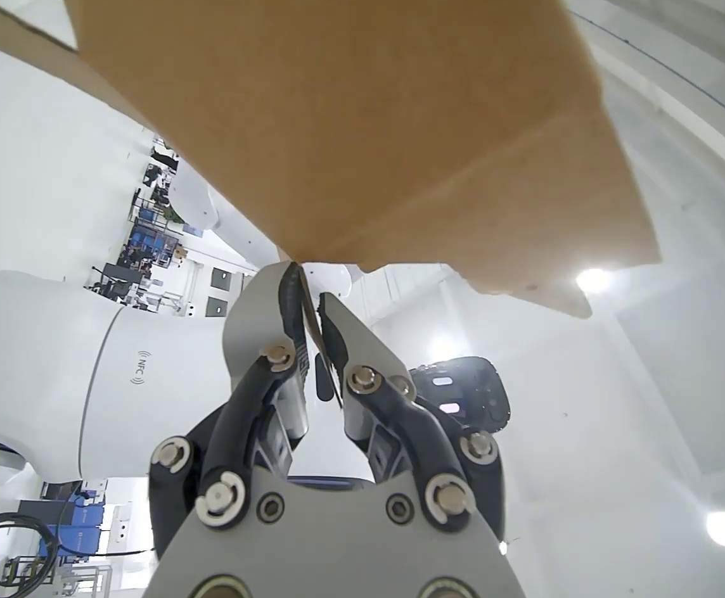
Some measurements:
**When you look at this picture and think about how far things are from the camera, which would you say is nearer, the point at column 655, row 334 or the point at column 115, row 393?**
the point at column 115, row 393

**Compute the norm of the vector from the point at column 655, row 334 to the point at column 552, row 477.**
roughly 2.01 m

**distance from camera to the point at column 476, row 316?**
roughly 5.16 m

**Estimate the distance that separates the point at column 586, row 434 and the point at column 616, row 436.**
roughly 0.29 m

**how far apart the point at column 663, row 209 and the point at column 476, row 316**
roughly 2.67 m

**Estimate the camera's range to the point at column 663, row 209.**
roughly 3.69 m

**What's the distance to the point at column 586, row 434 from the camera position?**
roughly 3.50 m

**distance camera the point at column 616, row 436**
roughly 3.29 m

